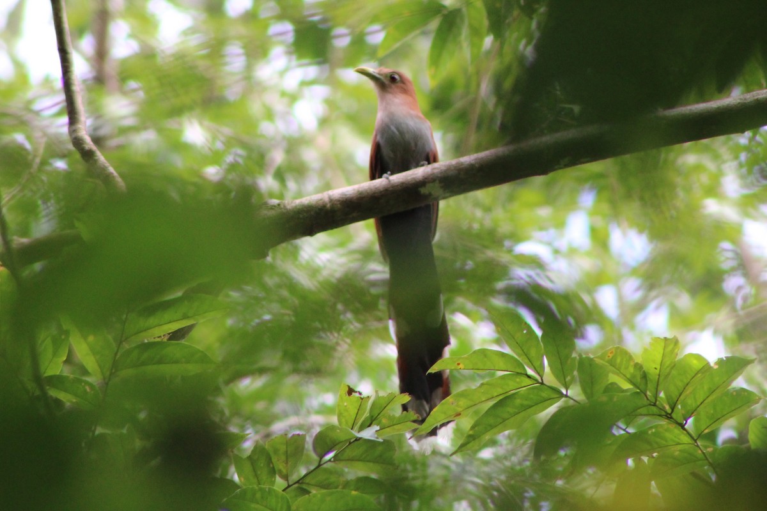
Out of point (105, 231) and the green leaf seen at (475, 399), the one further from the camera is the green leaf seen at (475, 399).
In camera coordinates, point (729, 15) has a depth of 0.62 m.
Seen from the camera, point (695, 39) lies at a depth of 0.62 m.
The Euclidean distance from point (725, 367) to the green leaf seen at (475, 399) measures 0.24 m.
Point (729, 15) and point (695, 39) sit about 0.03 m from each other.
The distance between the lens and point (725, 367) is 0.86 m.
